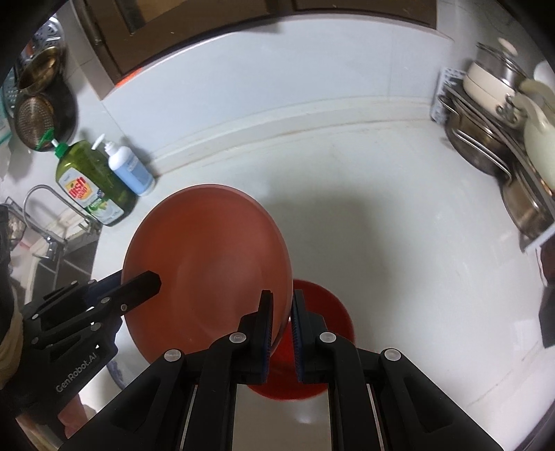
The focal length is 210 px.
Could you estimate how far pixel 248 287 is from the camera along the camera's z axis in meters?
0.14

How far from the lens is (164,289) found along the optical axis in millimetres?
144

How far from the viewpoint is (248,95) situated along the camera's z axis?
1.100 ft

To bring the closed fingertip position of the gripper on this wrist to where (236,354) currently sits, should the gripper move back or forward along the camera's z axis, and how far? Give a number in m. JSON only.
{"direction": "back", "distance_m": 0.062}

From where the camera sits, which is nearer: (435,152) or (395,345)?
(395,345)

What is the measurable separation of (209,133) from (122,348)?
0.45m

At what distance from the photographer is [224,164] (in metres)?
0.41

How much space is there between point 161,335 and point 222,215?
99mm

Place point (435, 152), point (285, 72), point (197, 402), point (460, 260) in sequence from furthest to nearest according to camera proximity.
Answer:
1. point (435, 152)
2. point (285, 72)
3. point (460, 260)
4. point (197, 402)

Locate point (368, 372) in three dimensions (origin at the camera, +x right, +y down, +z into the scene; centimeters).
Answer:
(3.2, 4.8, 6.2)

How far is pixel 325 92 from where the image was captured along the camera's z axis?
346 millimetres

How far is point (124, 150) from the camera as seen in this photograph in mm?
322

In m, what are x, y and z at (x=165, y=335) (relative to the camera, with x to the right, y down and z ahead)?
(-0.083, 0.070, 0.129)

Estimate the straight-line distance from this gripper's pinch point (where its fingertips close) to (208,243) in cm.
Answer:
6.6

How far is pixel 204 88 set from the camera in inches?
11.94

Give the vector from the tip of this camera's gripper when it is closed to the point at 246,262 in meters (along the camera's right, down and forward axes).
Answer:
(-0.025, -0.020, 0.015)

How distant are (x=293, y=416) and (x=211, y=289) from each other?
0.634ft

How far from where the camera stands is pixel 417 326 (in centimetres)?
21.3

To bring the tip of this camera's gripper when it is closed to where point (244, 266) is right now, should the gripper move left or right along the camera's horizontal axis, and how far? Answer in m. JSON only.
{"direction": "left", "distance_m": 0.026}

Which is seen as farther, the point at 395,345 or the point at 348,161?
the point at 348,161

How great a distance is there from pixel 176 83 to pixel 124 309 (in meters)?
0.38

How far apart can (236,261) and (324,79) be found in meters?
0.38

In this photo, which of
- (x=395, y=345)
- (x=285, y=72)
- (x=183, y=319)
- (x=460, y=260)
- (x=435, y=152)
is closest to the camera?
(x=183, y=319)

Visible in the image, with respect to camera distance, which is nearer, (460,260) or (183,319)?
(183,319)

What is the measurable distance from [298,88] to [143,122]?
32.0 cm

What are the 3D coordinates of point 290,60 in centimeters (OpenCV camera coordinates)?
(1.8, -31.4, 28.0)

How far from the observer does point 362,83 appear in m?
0.33
